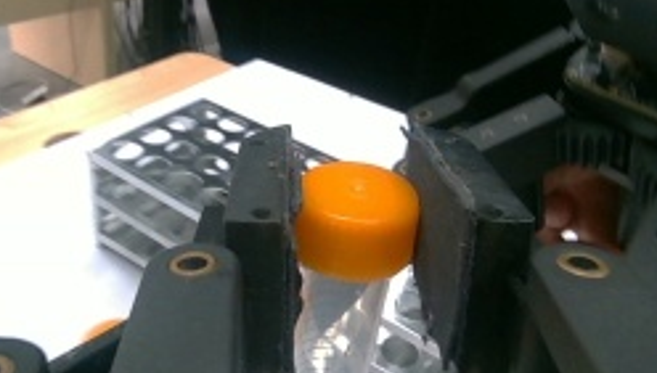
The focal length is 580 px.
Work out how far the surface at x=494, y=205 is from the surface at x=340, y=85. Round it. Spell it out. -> One hundred thirty-one centimetres.
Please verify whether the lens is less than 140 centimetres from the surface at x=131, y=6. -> No.
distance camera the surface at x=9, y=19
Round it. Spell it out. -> One hundred fifty-three centimetres.
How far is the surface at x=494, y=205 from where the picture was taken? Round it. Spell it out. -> Eight centimetres.
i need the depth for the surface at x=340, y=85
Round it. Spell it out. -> One hundred thirty-seven centimetres.
